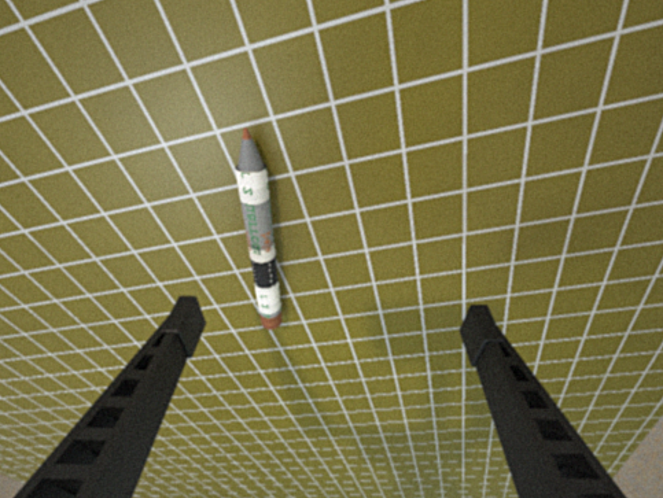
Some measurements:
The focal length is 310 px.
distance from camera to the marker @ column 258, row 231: 0.135 metres.
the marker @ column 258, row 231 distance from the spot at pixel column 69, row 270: 0.117 metres.
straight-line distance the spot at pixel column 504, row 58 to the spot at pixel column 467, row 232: 0.070 metres.
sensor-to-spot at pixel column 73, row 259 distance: 0.167 metres.
